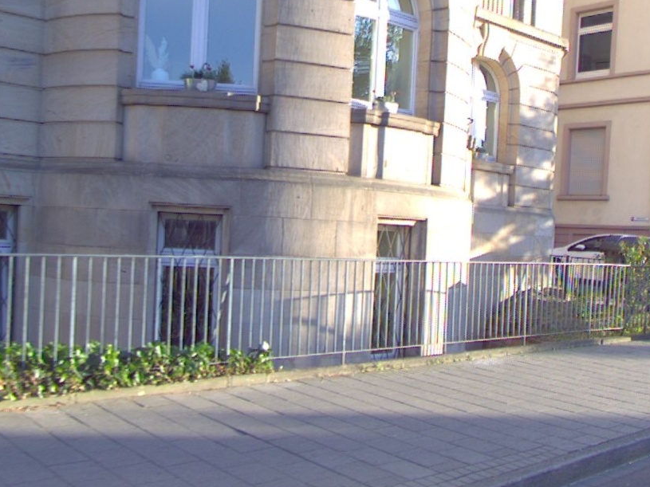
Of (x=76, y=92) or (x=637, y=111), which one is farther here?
(x=637, y=111)

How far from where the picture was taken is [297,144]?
9.24 meters

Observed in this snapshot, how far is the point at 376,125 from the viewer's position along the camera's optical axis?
9.83m

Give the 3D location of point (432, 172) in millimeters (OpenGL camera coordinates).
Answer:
(1396, 900, -10634)

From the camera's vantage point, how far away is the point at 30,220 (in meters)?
9.24

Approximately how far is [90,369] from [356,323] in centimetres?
432

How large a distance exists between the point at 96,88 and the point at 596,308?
10060mm

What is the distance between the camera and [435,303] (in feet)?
34.9

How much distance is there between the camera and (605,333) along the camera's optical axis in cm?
1333

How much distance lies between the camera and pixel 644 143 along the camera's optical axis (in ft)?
78.8

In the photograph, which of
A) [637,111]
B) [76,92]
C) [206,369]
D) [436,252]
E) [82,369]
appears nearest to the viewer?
[82,369]

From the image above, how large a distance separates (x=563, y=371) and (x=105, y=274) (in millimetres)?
5145

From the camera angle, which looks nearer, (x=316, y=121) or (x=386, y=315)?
(x=316, y=121)

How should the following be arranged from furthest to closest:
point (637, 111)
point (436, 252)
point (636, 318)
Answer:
point (637, 111) → point (636, 318) → point (436, 252)

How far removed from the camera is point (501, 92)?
16.4 metres

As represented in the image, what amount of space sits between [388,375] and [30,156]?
493cm

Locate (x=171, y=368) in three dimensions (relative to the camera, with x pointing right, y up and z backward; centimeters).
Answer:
(-127, -100, -646)

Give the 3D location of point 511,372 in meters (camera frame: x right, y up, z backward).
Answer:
(1.92, -1.29, -8.44)

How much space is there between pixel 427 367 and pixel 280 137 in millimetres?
3024

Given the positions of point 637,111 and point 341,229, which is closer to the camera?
point 341,229

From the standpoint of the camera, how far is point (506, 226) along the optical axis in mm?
16004

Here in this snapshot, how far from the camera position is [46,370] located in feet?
18.4

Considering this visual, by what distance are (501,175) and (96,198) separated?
30.9 ft
